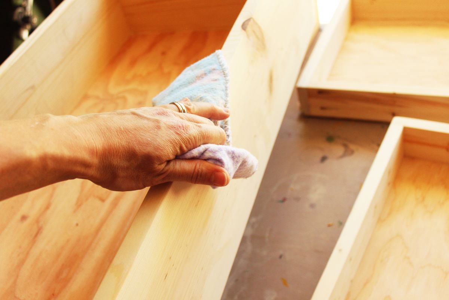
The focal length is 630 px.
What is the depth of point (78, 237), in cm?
68.5
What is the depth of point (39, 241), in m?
0.684
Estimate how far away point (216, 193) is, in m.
0.622
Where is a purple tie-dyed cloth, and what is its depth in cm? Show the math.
Pixel: (216, 93)
Edges: (192, 65), (236, 177)
Apparent span = √((236 − 192)² + (177 − 65)²) = 120 px
True span ≈ 12.0 cm
Depth = focal length × true span / apparent span = 630 × 12.0 / 120 = 63.0 cm
